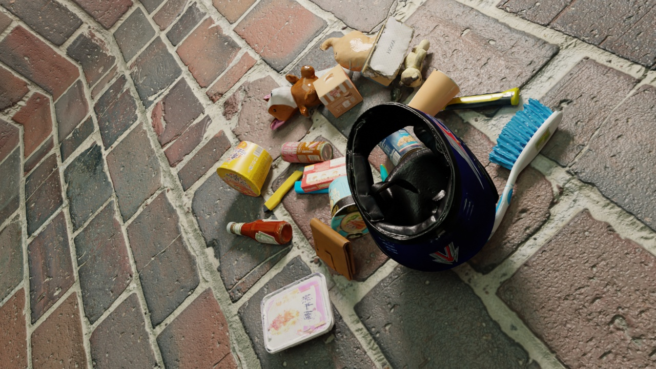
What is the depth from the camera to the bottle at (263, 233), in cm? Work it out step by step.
Edges: (226, 228), (292, 233)
Physical size across the view ≈ 17.4 cm
Size in pixels = √((292 - 226)² + (233 - 228)²) = 66 px
Focal length ≈ 470 px
Distance from the camera = focal length · physical size / size in pixels = 470 · 17.4 / 66 = 123.9 cm
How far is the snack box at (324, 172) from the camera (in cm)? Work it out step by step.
Edges: (301, 181), (346, 169)
Physical size across the view ≈ 11.8 cm
Size in pixels = √((346 - 301)² + (181 - 169)²) = 47 px
Distance from the camera = focal length · physical size / size in pixels = 470 · 11.8 / 47 = 118.0 cm
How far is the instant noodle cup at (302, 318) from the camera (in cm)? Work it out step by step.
Edges: (262, 326), (329, 299)
Physical size across the view ≈ 16.1 cm
Size in pixels = √((329 - 262)² + (326 - 299)²) = 72 px
Distance from the camera = focal length · physical size / size in pixels = 470 · 16.1 / 72 = 105.1 cm
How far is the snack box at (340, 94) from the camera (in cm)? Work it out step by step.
Edges: (324, 73), (349, 109)
Physical size across the view ≈ 12.1 cm
Size in pixels = √((349 - 324)² + (109 - 73)²) = 44 px
Distance from the camera = focal length · physical size / size in pixels = 470 · 12.1 / 44 = 129.2 cm
